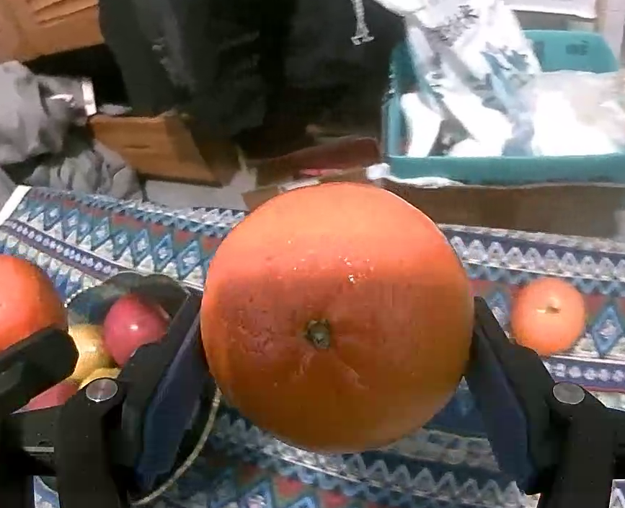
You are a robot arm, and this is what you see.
how far away is the larger orange at [336, 317] from the camera in this shot
=> Roughly 82 mm.
Is it the point at [551, 219] or the point at [297, 330] that's farther from the camera?
=> The point at [551, 219].
From where this photo was taken, how far away is the point at [113, 360]?
=> Roughly 386 mm.
What's the z-distance of the point at [365, 219] from the camera?
=> Roughly 91 mm.
Between the point at [479, 479] and the point at [266, 302], which is further from where the shot was taken?
=> The point at [479, 479].
From this vantage point, how far off is the point at [213, 408]?
=> Roughly 327 mm.
